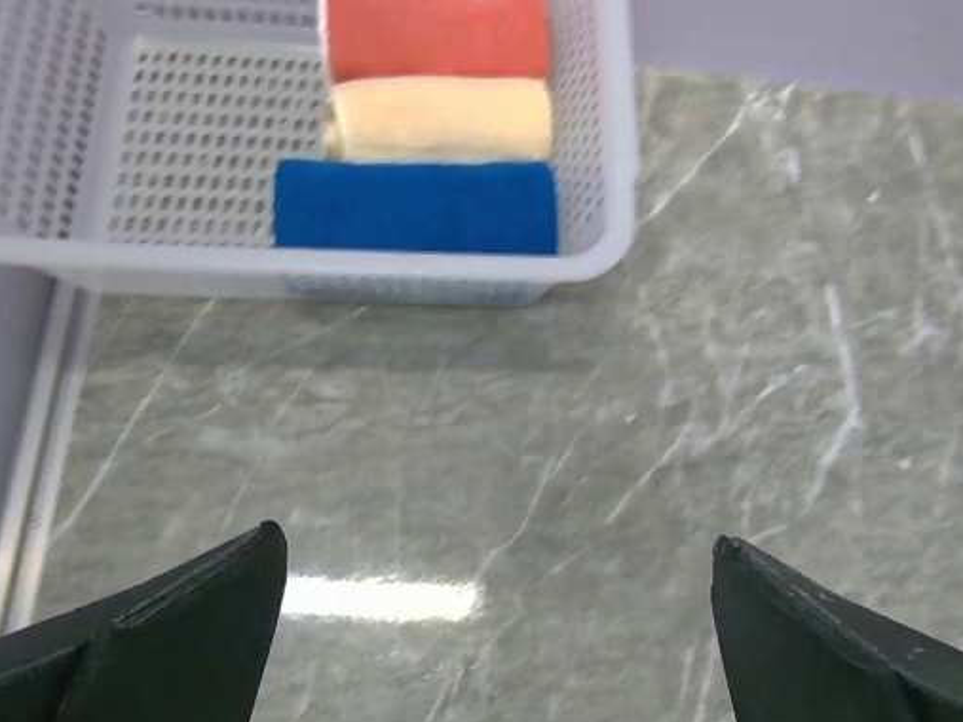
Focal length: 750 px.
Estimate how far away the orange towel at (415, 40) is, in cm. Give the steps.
Actual size ≈ 13.1 cm
Endpoints: (327, 40), (547, 40)
Size in the image = 547 − 327 = 220 px
Distance = focal length × actual size / size in the image = 750 × 13.1 / 220 = 44.7 cm
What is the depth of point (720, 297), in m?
0.487
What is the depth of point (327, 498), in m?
0.423
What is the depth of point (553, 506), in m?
0.436
